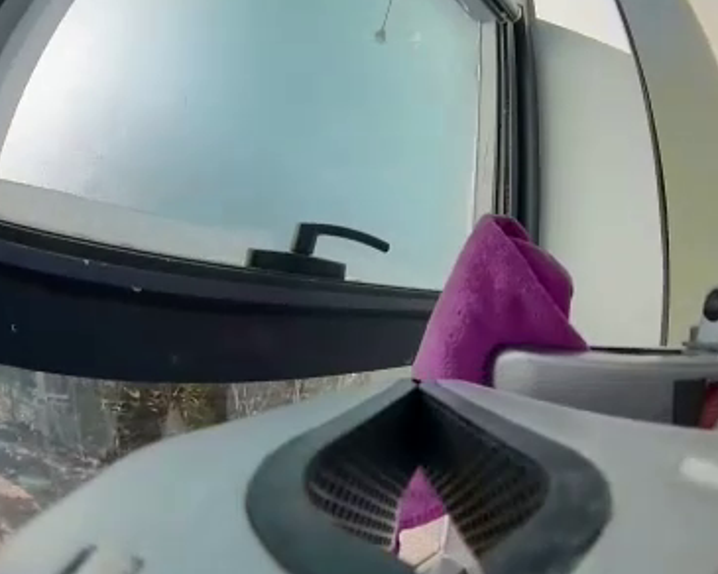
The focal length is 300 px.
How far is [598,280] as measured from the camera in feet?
1.491

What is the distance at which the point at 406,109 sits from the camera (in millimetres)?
468

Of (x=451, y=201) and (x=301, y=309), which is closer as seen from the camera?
(x=301, y=309)

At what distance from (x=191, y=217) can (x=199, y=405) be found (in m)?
0.248

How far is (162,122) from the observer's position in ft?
0.896

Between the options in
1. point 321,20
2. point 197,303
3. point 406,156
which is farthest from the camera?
point 406,156

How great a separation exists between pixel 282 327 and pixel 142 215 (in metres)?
0.188

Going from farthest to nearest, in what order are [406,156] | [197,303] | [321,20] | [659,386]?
[406,156] > [321,20] > [197,303] > [659,386]

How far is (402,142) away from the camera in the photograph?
1.546 feet

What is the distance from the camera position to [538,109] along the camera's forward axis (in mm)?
548

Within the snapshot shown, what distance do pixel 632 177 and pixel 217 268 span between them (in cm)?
68.5

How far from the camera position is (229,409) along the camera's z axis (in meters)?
0.413

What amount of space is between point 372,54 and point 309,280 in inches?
15.56

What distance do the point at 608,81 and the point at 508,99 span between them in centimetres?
24.0

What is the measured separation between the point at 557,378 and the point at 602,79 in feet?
2.427

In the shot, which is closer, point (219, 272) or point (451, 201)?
point (219, 272)

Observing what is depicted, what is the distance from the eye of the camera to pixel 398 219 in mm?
480

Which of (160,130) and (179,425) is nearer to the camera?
(160,130)

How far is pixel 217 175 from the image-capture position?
0.319 meters

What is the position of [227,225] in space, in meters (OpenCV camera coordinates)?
(-0.153, -0.067, 0.334)

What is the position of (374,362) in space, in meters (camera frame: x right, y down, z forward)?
(0.020, 0.104, 0.409)

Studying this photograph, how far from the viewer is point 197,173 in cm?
30.6

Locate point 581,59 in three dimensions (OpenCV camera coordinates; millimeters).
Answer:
(511, -531, 447)
